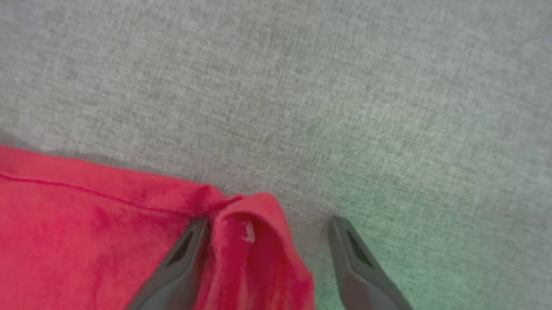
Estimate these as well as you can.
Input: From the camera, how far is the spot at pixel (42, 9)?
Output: The depth is 3.8 inches.
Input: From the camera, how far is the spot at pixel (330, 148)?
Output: The depth is 4.1 inches.
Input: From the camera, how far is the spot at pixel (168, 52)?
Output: The depth is 3.9 inches.
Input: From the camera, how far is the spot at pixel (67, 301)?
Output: The depth is 3.3 inches.
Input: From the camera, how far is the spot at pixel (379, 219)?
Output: The depth is 4.1 inches.
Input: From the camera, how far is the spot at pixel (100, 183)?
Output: The depth is 3.5 inches.
